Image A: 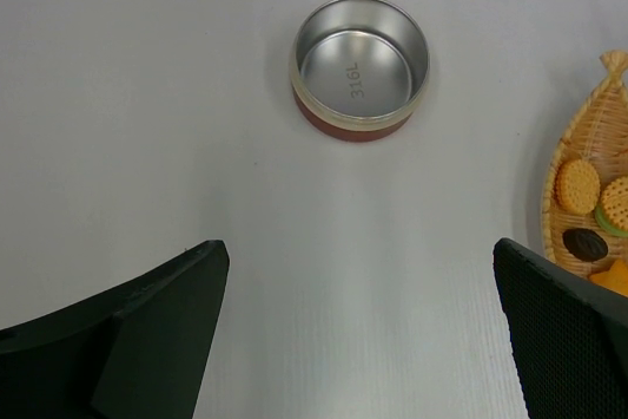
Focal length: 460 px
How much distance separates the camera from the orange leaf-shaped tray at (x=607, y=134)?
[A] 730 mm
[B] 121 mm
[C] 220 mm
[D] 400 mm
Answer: D
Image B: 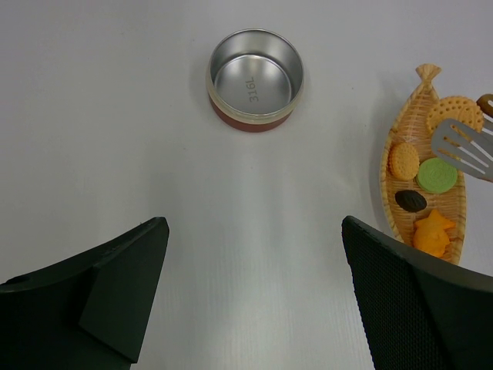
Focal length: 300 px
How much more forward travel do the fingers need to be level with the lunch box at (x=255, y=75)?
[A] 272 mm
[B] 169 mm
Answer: A
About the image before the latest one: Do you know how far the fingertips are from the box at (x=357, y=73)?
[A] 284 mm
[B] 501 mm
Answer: A
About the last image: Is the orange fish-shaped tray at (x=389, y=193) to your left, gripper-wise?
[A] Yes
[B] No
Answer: B
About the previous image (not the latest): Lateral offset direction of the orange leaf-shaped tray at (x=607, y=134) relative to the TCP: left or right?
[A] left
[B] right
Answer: B
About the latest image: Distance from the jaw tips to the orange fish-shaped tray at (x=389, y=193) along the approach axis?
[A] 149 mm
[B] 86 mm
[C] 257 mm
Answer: A
